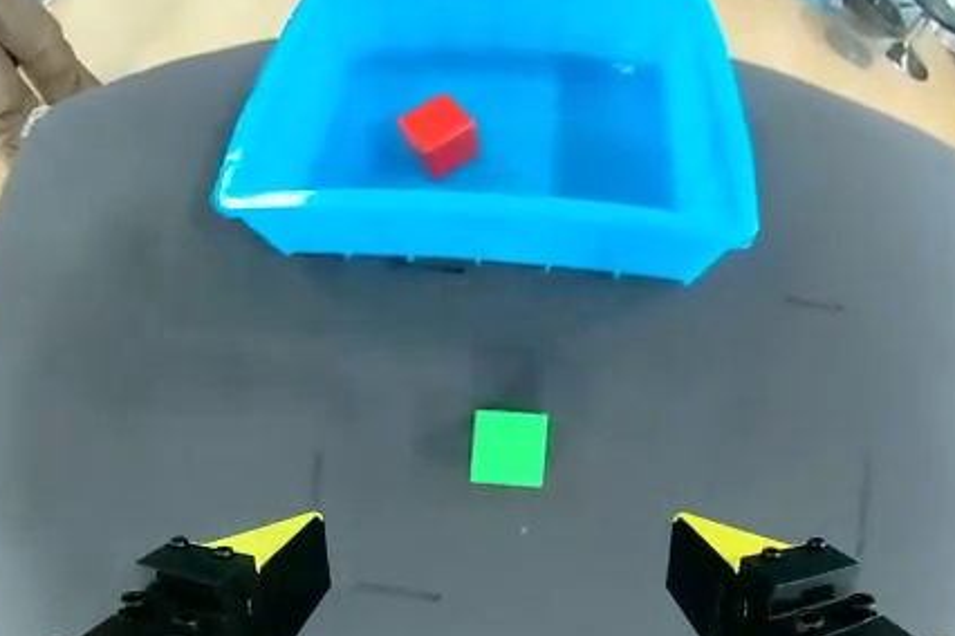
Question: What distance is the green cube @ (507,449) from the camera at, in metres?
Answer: 0.190 metres.

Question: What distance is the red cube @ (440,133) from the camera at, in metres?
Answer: 0.211 metres.

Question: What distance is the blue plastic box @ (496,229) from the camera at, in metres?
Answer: 0.186 metres.

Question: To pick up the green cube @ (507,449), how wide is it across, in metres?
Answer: 0.032 metres.

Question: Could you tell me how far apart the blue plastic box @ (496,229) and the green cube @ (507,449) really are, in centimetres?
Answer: 8.9 centimetres.

